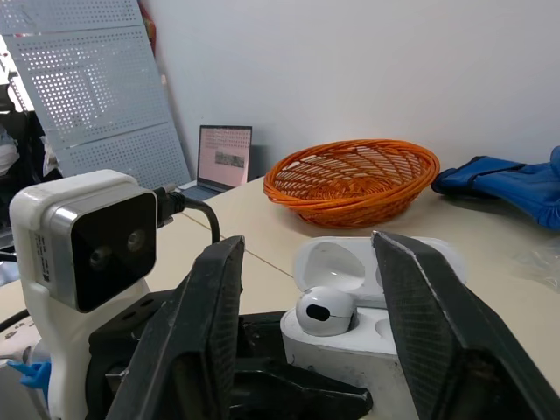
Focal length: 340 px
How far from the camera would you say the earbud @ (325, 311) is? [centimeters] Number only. 10.7
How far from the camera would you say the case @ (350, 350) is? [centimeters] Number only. 10.0
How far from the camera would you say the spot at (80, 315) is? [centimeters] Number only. 13.5
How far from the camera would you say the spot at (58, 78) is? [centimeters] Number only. 109.5
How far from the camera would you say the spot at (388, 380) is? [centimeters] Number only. 9.6
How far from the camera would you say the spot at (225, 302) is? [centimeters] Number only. 6.9
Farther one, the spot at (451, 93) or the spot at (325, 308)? spot at (451, 93)
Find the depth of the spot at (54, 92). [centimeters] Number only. 110.0
